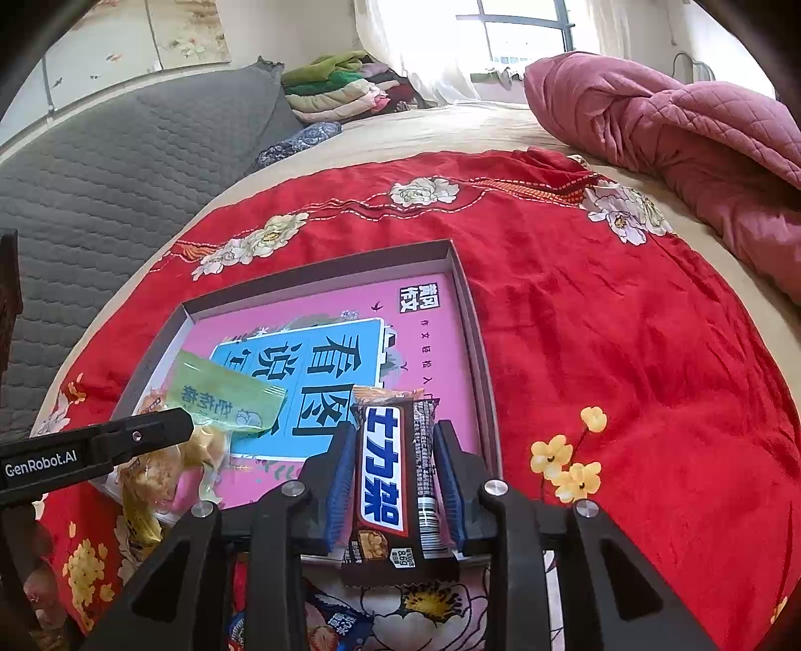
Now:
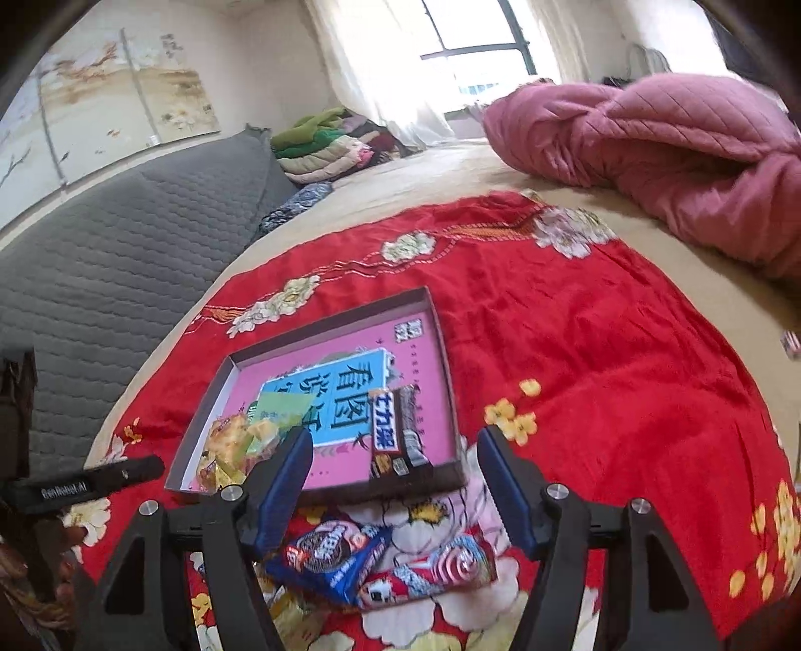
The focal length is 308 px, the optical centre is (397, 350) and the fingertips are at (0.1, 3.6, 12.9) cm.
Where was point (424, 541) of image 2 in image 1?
[421, 642]
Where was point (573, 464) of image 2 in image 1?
[647, 553]
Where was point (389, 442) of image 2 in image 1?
[388, 512]
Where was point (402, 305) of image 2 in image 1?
[412, 262]
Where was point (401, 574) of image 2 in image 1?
out of view
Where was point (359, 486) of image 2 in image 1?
[325, 562]
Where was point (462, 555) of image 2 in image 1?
out of view
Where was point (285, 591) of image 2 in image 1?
out of view
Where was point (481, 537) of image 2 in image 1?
out of view
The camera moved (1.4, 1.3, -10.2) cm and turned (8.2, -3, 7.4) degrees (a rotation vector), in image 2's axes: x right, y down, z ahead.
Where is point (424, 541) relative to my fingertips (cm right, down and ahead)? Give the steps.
Match in image 1: (421, 642)
Lens distortion: too large to triangulate
Depth ≈ 17.0 cm
Right of the camera ≈ 1.8 cm
Down from the camera ≈ 12.3 cm
From the fingertips = (right, down, depth) - fingertips = (1.8, 12.3, 17.0) - (0.1, 3.6, 12.9) = (1.7, 8.7, 4.1) cm
Between the fingers? no
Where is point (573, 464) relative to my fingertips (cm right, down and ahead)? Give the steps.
Match in image 1: (647, 553)
Lens distortion: too large to triangulate
Depth ≈ 16.3 cm
Right of the camera ≈ 11.3 cm
Down from the camera ≈ 7.3 cm
From the fingertips = (right, down, depth) - fingertips = (11.3, 7.3, 16.3) - (0.1, 3.6, 12.9) = (11.2, 3.7, 3.4) cm
Between the fingers? no
